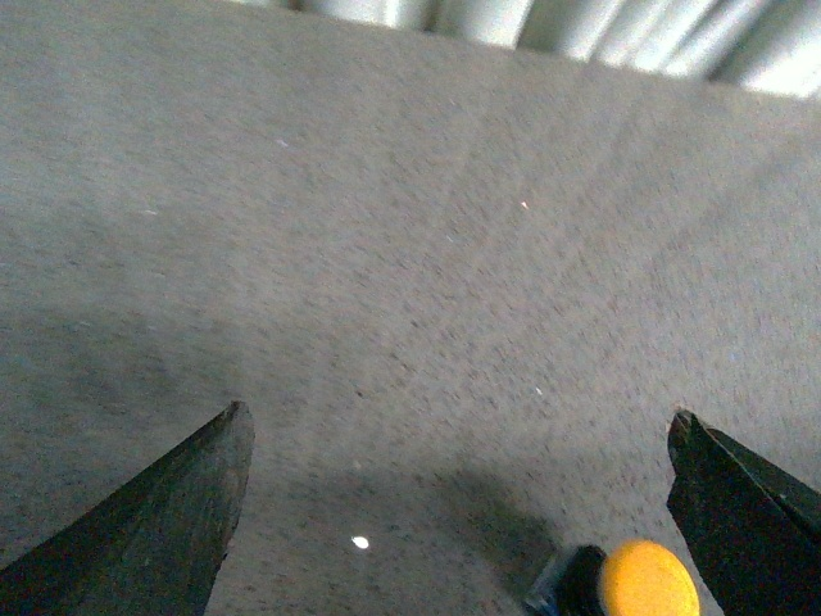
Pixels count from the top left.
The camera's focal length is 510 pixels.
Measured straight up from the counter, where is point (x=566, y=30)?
~1.1 inches

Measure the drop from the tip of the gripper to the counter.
~6.5 inches

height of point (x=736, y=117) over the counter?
~0.0 inches

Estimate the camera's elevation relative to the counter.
~10.1 inches

